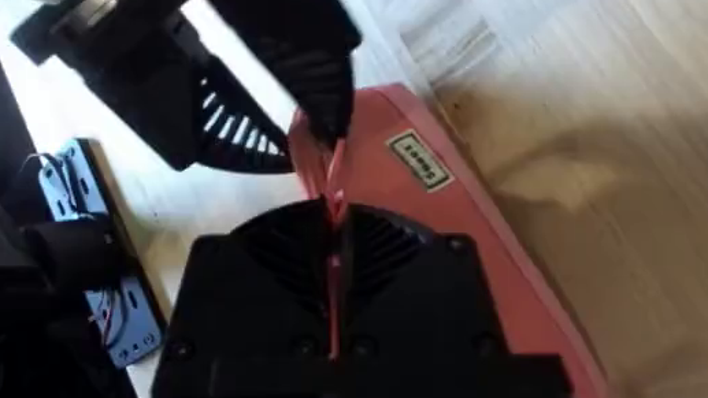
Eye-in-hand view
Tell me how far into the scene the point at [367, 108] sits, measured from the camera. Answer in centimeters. 25.6 centimeters
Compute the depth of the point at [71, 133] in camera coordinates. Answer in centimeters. 45.0 centimeters
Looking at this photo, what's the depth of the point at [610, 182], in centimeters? 26.8 centimeters
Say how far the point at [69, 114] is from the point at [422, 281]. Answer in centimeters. 43.5 centimeters
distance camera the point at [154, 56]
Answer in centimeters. 17.7 centimeters
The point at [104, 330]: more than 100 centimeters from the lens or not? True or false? False
